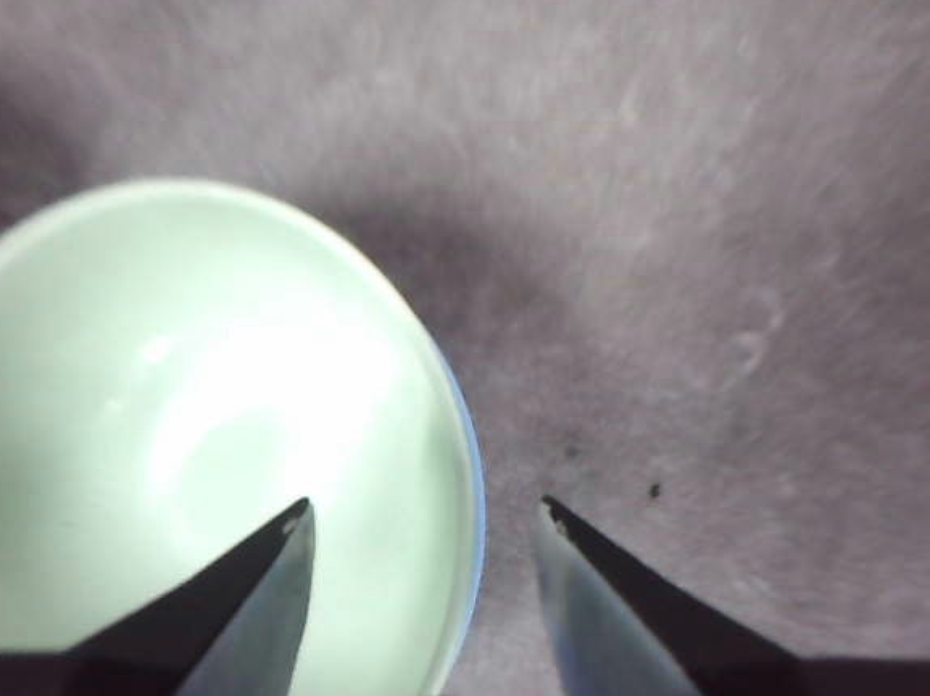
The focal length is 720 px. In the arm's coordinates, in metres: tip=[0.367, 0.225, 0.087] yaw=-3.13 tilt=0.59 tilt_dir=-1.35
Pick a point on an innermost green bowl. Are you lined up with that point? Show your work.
Innermost green bowl: at (168, 361)
Spot straight below the gripper: (444, 519)
Offset right in the picture ≈ -0.082 m
Offset up in the picture ≈ 0.043 m
Picture right, in the arm's axes = (cos(yaw), sin(yaw)) = (cos(-3.13), sin(-3.13)) = (-1.000, -0.012)
Picture up, in the arm's axes = (-sin(yaw), cos(yaw)) = (0.012, -1.000)
Move = offset right × picture right + offset up × picture up = -0.082 × (-1.000, -0.012) + 0.043 × (0.012, -1.000) = (0.083, -0.042) m
Target = tip + move = (0.367, 0.225) + (0.083, -0.042) = (0.450, 0.183) m
Distance to move = √(0.083² + (-0.042)²) = 0.093 m
Lined up (within 0.02 m)? 0.093 ≥ 0.02, so no
